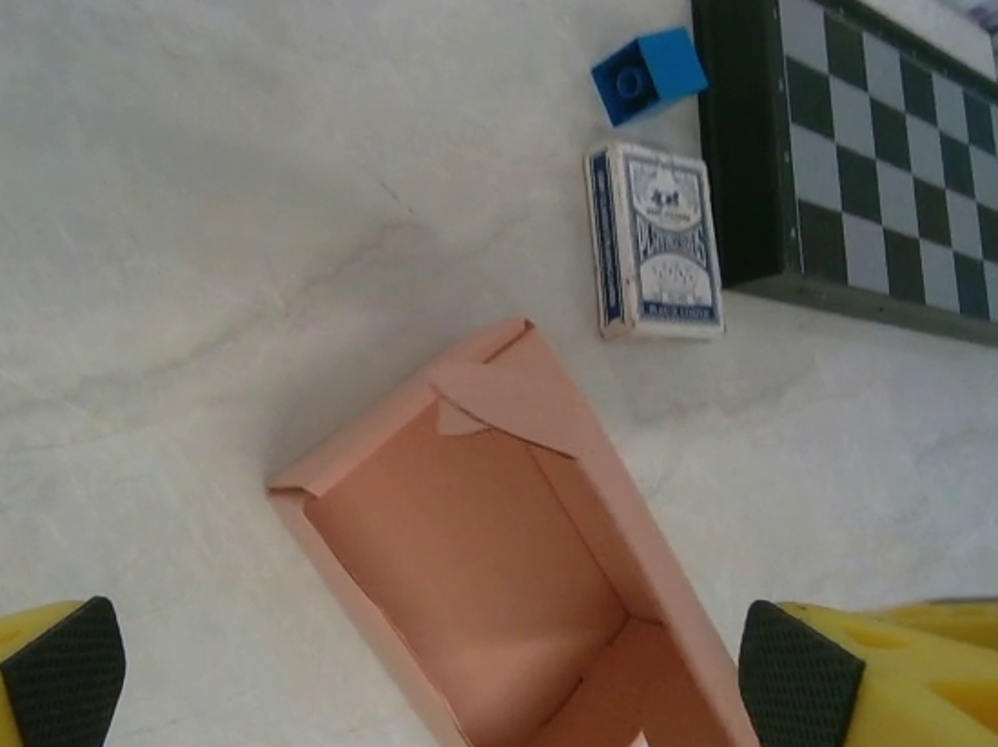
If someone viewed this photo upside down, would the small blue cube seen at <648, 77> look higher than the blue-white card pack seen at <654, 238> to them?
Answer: no
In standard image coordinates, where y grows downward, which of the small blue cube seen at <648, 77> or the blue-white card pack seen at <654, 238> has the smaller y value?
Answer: the small blue cube
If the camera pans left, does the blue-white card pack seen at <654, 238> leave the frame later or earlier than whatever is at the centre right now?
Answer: earlier
